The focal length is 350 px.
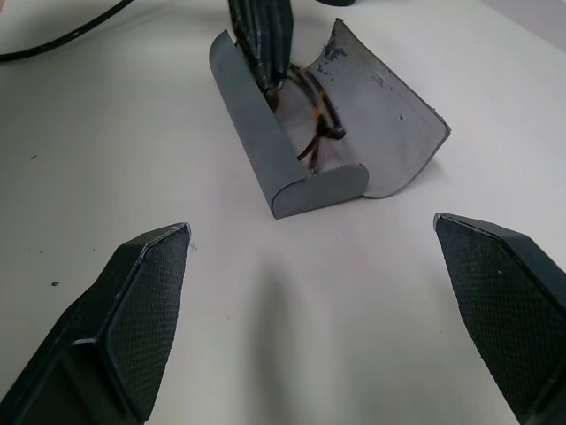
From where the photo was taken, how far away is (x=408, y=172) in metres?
0.211

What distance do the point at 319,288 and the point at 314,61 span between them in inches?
7.78

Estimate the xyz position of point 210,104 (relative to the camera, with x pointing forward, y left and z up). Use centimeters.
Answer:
(25.9, 5.1, 7.9)

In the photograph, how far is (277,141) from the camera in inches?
7.48

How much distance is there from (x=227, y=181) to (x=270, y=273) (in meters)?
0.068

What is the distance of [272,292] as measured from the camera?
0.165 m

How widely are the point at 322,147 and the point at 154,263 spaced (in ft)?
0.562

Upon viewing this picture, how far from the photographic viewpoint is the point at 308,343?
5.93 inches

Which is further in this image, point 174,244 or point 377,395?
point 377,395

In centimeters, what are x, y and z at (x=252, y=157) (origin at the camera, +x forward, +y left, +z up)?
(20.0, 1.5, 3.1)

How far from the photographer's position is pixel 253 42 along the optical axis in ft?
0.694

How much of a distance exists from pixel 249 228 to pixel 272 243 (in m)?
0.015

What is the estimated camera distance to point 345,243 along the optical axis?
0.188 metres

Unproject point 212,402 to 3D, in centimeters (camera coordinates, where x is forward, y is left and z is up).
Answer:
(13.2, 2.5, -7.2)

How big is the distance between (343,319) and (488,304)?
89 millimetres

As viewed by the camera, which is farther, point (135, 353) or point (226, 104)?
point (226, 104)

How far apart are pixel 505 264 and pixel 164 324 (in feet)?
0.243

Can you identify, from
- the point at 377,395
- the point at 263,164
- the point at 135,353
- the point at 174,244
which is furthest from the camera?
the point at 263,164

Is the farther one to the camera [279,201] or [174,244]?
[279,201]

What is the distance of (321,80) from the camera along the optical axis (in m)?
0.274

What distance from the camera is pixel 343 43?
26.2 cm

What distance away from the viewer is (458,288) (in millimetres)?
89

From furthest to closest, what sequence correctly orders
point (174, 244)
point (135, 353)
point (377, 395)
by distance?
point (377, 395), point (174, 244), point (135, 353)
